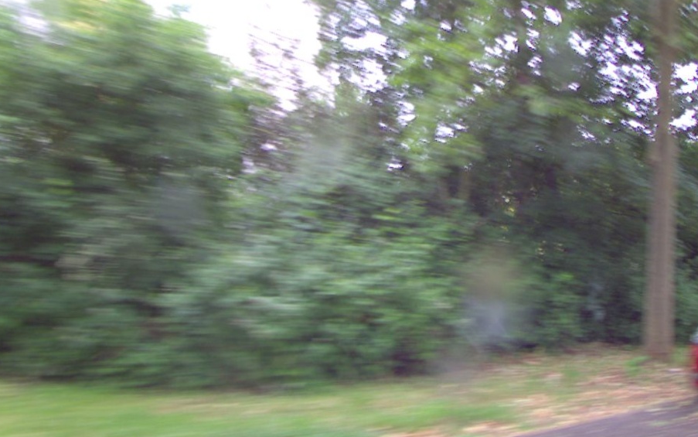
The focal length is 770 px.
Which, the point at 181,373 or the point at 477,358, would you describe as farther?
the point at 477,358

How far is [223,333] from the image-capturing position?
9.13 meters

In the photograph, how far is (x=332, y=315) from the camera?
9936mm

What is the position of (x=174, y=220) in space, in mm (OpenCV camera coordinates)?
(-2326, 35, 10419)

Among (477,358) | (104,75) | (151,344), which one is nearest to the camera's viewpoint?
(151,344)

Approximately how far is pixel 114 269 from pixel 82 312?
0.77 m

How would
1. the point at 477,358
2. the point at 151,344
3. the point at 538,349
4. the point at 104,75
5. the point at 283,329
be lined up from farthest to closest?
the point at 538,349
the point at 477,358
the point at 104,75
the point at 151,344
the point at 283,329

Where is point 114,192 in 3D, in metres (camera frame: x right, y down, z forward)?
(-3.08, -0.31, 10.29)

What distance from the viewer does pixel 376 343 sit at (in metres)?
10.0

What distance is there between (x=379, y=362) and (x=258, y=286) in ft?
6.30

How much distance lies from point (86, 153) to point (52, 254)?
134 centimetres

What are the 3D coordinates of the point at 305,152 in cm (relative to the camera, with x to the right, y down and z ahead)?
(-89, -129, 1608)

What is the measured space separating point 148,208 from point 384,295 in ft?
10.6

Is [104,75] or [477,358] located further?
[477,358]

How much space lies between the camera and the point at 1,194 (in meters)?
10.1

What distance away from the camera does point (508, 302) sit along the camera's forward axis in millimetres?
11954

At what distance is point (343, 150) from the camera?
1416cm

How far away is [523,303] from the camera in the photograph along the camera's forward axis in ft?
44.7

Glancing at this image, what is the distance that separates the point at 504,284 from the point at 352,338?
3.21 meters

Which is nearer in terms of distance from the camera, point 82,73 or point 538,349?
point 82,73

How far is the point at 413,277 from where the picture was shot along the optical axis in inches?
452

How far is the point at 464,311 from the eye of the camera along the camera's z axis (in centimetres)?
1162

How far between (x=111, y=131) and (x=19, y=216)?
1578mm
